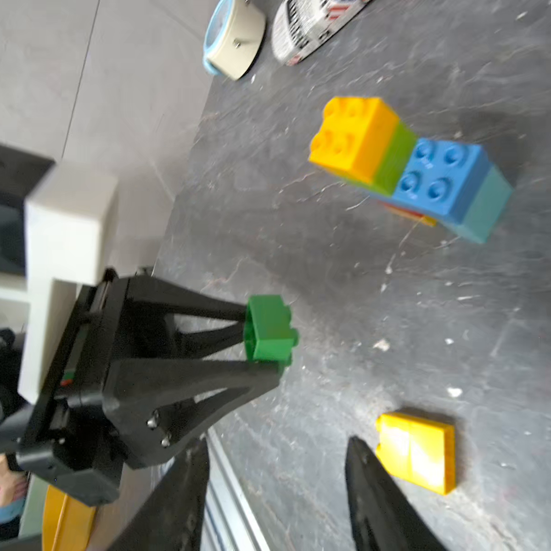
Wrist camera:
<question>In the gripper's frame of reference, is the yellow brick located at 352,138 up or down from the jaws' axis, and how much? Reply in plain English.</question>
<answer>You'd move 7.7 centimeters up.</answer>
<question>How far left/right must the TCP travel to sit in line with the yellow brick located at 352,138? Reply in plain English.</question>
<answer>That's 3.3 centimeters right.</answer>
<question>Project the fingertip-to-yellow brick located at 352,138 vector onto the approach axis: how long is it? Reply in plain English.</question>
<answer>Approx. 9.6 centimeters.</answer>
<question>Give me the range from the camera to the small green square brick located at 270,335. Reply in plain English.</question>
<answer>Estimated at 16.1 centimeters.</answer>
